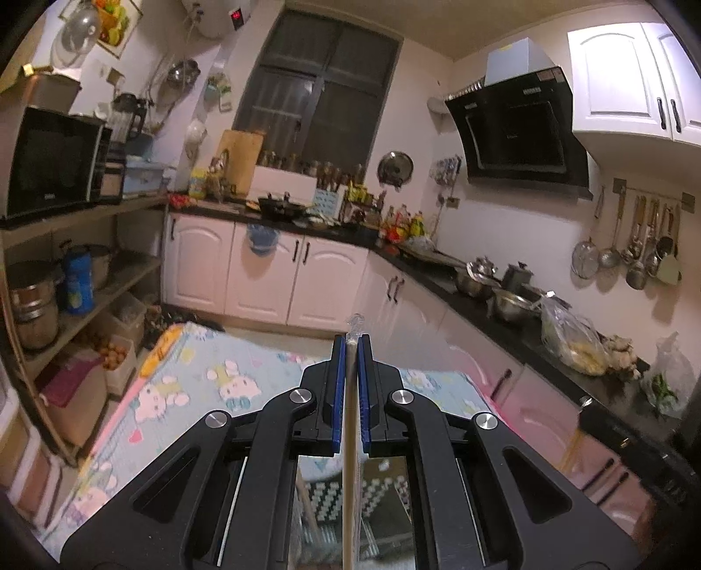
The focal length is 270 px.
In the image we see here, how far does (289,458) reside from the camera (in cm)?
5.7

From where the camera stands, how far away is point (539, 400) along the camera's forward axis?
1.575 feet

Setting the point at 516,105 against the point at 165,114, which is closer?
the point at 516,105

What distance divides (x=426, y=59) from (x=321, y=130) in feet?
4.078

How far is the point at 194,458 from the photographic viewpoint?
0.051m

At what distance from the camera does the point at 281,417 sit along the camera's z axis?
2.68 inches

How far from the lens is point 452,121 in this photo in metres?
1.857

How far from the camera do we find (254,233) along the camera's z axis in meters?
1.387

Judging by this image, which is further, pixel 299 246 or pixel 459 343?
pixel 299 246

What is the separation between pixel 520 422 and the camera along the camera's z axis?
0.510 m

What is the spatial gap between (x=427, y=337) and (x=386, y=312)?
14.61 inches

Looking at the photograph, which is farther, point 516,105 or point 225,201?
point 225,201

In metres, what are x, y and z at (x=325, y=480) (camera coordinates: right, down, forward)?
(-0.023, 0.191, 0.205)

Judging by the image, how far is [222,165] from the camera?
55.49 inches

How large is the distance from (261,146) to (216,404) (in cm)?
197.2

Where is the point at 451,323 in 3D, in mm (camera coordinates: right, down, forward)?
(345, 148, 868)

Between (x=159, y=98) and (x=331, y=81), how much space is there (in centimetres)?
136.7

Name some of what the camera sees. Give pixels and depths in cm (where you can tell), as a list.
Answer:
- black range hood (519,132): 97.9 cm
- microwave (53,160)
- dark window (318,94)
- black countertop (443,268)
